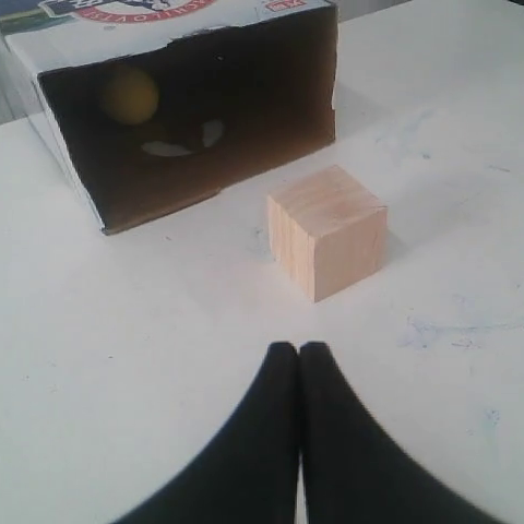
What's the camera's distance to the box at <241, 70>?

It's about 43.7 cm away.

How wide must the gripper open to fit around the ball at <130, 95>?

Close to 4.4 cm.

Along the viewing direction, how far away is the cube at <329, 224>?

Around 34.5 cm.

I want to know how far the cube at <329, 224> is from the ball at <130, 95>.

I'd say 17.6 cm.

